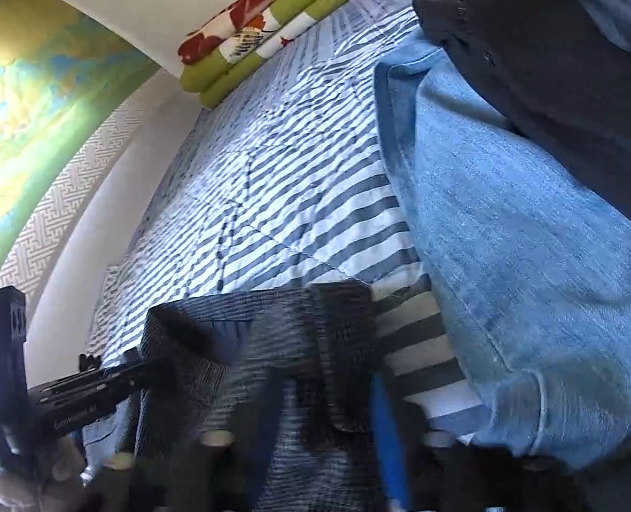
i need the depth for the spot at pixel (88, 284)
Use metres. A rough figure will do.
The depth is 0.86 metres.
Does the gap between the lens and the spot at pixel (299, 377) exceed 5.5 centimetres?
Yep.
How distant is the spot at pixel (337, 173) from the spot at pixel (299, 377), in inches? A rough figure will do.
Somewhere around 7 inches.
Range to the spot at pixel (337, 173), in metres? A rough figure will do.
0.26 metres.
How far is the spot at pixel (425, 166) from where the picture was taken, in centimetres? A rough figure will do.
The camera is 15 centimetres from the spot at pixel (425, 166).
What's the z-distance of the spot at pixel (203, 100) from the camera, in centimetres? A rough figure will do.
It's 123 centimetres away.
